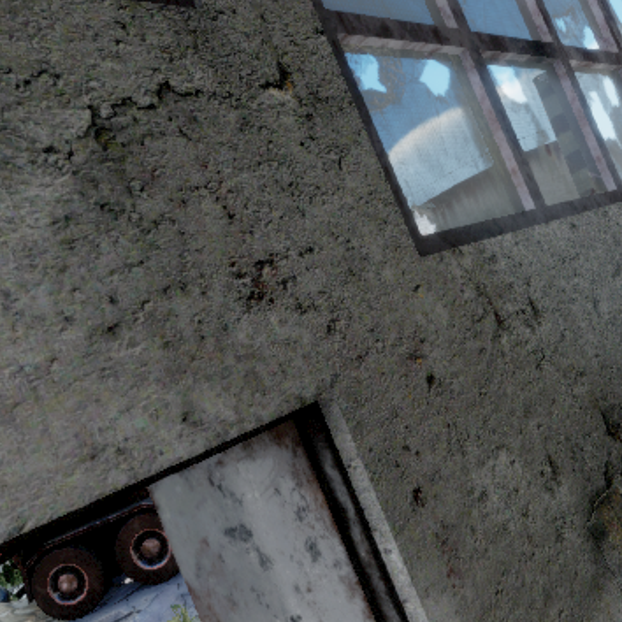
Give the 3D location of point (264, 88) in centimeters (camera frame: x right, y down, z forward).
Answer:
(-20, -88, 239)

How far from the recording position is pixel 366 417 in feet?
6.92

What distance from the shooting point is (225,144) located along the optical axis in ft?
7.07

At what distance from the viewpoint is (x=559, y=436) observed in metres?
2.84

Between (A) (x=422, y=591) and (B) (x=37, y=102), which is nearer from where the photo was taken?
(B) (x=37, y=102)

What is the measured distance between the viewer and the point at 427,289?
2.59 meters

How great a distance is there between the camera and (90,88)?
188cm

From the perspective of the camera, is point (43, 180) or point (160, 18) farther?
point (160, 18)

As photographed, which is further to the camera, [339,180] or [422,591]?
[339,180]

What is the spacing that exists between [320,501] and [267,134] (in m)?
1.46

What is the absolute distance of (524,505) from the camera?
2497 millimetres

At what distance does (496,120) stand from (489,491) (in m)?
2.31

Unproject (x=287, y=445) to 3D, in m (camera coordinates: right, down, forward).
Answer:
(-0.10, 0.54, 2.18)

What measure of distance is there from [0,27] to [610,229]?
12.3 feet

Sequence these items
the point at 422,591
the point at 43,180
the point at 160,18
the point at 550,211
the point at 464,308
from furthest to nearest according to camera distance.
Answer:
the point at 550,211
the point at 464,308
the point at 160,18
the point at 422,591
the point at 43,180

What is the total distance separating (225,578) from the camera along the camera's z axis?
2.57 meters

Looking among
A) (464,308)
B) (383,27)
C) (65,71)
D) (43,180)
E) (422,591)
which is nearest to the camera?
(43,180)

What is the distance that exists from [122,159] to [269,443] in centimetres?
118

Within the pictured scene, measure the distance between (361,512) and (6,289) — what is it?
1421mm

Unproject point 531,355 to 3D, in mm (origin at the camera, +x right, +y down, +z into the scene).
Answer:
(1121, 246, 2926)

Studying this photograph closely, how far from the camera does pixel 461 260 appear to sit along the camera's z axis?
2825 millimetres

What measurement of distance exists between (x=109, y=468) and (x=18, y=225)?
2.38 feet

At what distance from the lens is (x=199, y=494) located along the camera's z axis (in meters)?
2.58
